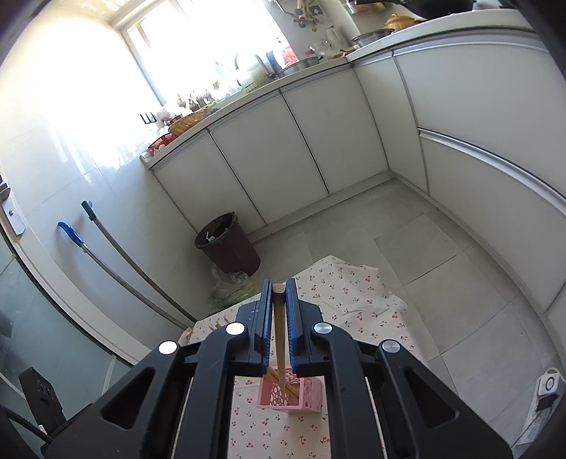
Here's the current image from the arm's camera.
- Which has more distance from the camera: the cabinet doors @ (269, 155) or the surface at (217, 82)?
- The surface at (217, 82).
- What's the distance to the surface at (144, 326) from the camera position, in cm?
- Around 61.8 cm.
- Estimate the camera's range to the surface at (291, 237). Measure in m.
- Around 1.238 m.
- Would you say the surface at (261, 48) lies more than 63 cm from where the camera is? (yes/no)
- Yes.
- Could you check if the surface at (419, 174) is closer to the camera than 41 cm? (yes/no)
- No.
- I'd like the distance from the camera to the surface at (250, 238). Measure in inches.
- Around 52.0 in.
